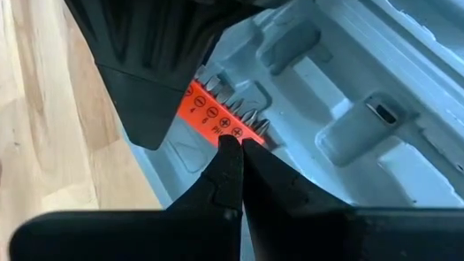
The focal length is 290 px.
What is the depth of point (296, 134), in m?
0.137
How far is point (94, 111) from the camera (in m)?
0.186
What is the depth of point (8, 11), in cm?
23.3
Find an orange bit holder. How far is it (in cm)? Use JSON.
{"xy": [207, 115], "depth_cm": 12.8}
